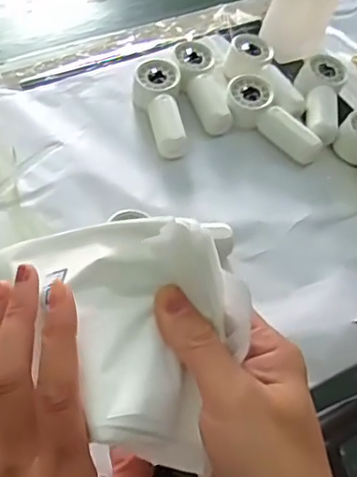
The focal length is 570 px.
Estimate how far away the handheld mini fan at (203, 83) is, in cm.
59.5
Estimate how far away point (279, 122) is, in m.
0.557
